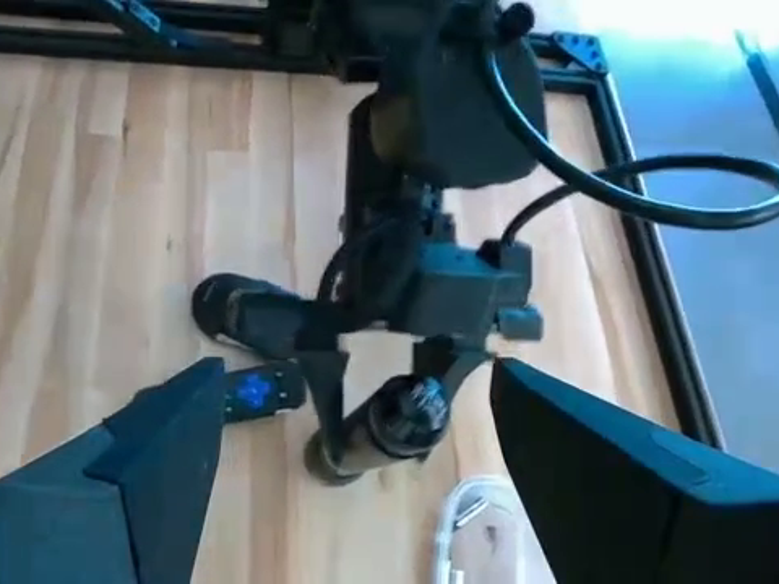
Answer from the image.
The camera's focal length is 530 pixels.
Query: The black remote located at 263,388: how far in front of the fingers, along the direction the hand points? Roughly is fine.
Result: about 28 centimeters
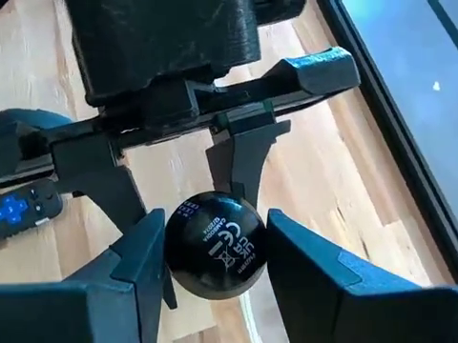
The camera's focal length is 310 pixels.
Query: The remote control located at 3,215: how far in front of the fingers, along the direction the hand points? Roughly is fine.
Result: about 16 centimeters
